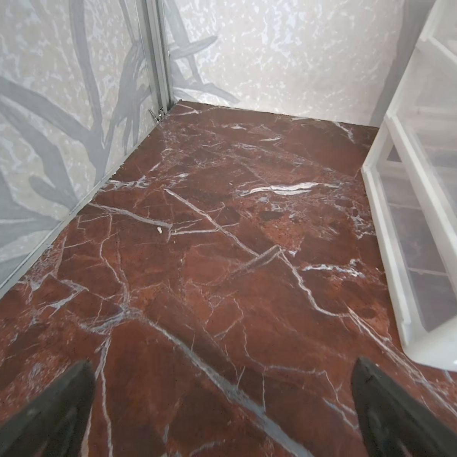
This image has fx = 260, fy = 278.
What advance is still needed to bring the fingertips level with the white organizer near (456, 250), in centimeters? 7.3cm.
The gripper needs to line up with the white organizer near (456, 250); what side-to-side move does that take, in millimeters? 144mm to the right.
